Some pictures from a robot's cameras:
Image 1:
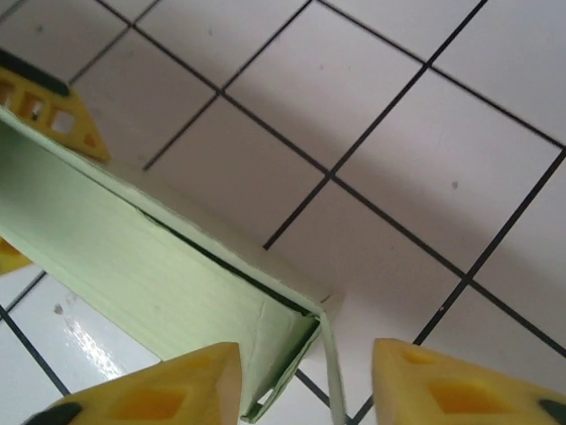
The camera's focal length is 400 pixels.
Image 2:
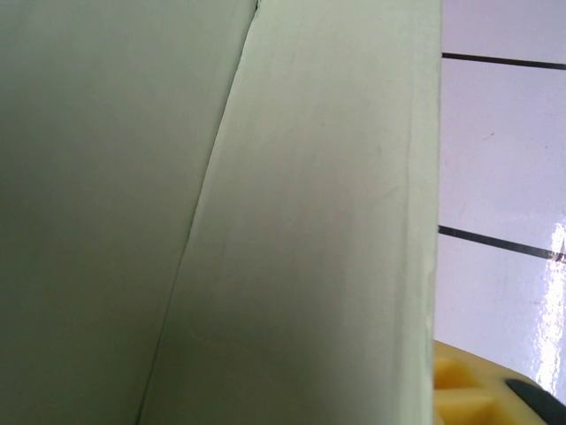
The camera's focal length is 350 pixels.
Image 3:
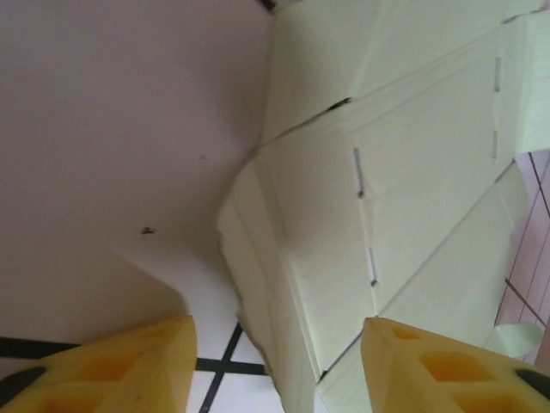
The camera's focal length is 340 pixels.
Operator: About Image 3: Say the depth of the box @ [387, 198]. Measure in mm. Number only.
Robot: 150
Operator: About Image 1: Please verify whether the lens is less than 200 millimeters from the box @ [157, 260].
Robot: yes
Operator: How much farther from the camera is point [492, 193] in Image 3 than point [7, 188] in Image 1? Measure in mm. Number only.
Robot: 84
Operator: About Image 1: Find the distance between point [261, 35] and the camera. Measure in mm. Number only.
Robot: 288
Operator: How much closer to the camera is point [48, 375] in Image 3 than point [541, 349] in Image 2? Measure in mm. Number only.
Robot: 69
